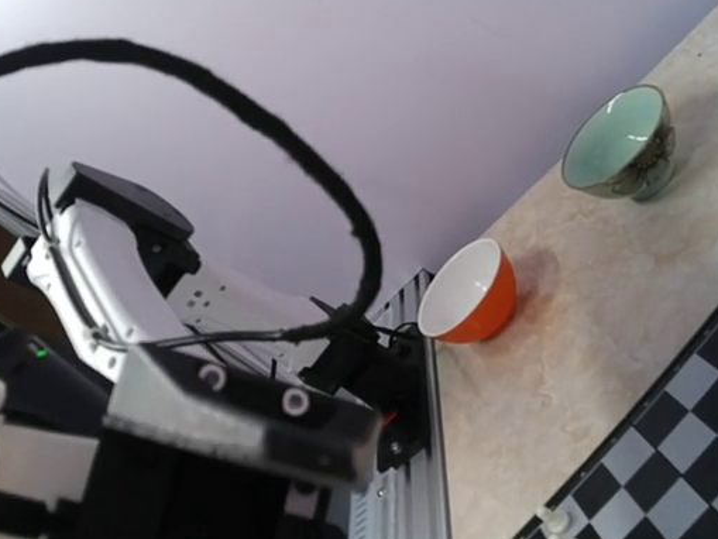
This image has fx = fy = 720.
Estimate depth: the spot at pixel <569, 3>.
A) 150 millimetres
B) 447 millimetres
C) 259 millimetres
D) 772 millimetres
D

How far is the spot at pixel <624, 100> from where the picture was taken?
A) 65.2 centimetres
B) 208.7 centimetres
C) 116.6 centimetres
A

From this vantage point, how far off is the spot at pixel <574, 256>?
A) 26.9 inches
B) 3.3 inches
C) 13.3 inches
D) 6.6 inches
A

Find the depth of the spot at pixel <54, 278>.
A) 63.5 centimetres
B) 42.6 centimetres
B

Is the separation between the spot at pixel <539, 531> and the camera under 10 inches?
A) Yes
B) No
B

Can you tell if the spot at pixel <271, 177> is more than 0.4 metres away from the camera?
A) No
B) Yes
B

